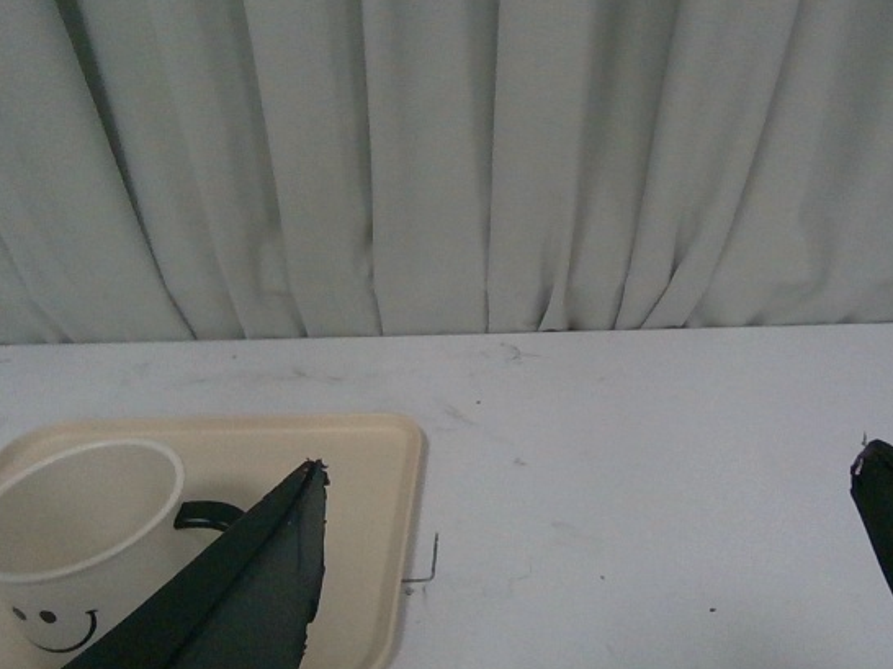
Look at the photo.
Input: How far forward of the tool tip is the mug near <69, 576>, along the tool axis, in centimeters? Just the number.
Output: 11.0
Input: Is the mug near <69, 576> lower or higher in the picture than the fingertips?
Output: lower
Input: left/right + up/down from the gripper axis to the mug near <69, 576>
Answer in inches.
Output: left 7.9, down 6.6
